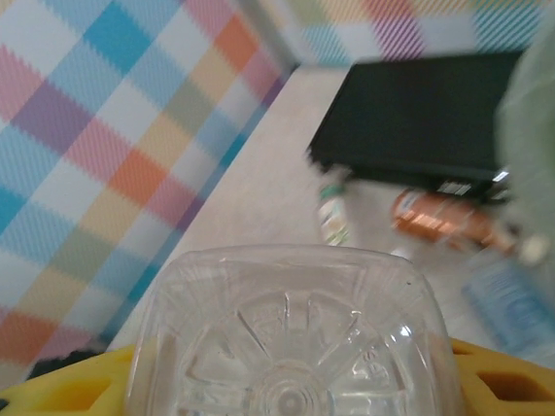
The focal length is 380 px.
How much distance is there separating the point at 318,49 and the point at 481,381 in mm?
833

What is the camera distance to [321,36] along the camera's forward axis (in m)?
0.771

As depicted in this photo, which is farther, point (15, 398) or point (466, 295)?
point (466, 295)

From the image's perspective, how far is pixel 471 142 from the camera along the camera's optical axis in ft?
1.477

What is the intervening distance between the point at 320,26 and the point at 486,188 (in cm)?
48.6

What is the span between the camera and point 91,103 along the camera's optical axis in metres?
0.646

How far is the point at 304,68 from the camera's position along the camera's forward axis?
33.89 inches

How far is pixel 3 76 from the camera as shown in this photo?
0.558 metres

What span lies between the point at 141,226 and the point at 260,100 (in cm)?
38.7

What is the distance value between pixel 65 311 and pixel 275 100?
1.942 feet

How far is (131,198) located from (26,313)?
0.871ft

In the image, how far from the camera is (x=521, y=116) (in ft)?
0.631

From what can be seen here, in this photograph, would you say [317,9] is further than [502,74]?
Yes

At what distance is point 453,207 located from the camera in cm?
43.6

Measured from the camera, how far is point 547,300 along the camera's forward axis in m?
0.353

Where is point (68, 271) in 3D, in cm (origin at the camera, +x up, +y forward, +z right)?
(-11.6, 69.4, -37.9)

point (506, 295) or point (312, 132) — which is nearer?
point (506, 295)

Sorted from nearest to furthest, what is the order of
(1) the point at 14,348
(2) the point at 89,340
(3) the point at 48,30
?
(3) the point at 48,30 → (1) the point at 14,348 → (2) the point at 89,340

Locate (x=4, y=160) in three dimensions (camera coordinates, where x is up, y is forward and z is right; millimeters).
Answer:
(72, 585, -416)

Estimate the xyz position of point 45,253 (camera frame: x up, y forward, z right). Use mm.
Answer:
(-78, 659, -400)

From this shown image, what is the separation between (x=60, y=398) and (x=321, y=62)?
864 mm

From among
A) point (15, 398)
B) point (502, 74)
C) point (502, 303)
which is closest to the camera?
point (15, 398)

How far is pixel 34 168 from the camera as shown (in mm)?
615
